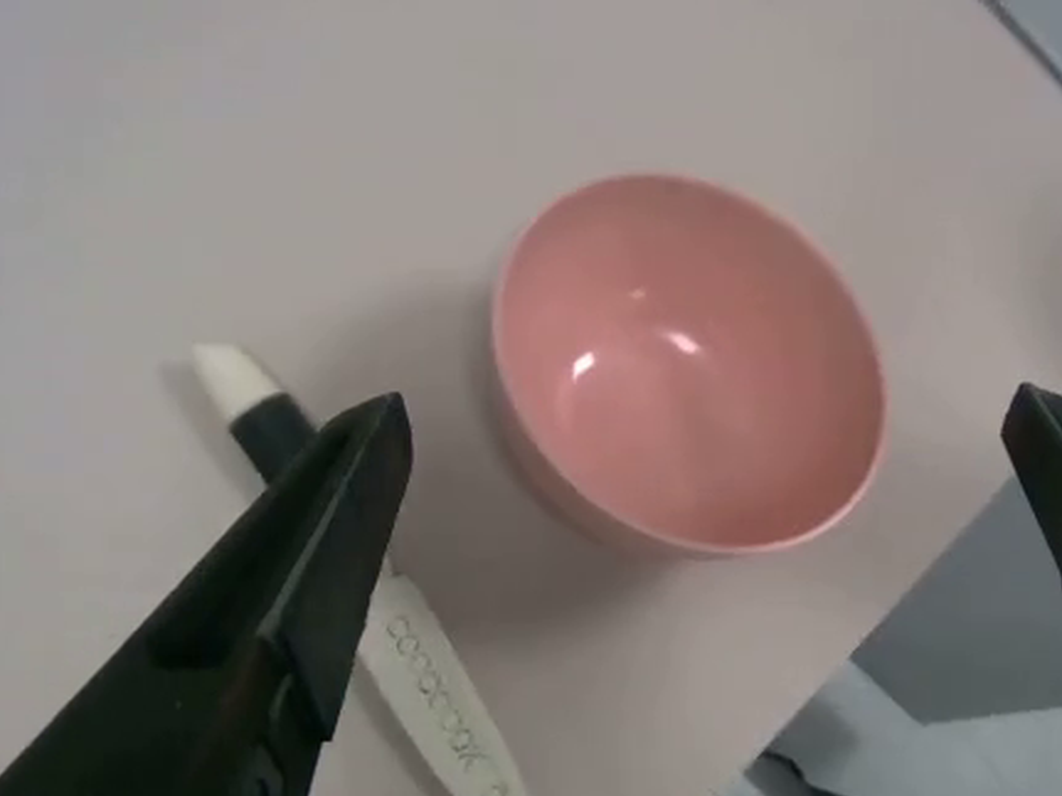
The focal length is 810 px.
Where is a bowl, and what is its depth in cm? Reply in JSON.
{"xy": [686, 343], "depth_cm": 33.9}
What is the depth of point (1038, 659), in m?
0.887
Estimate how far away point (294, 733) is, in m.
0.085
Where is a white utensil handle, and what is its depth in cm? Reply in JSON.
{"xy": [405, 649], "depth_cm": 26.0}
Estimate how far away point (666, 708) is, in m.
0.293
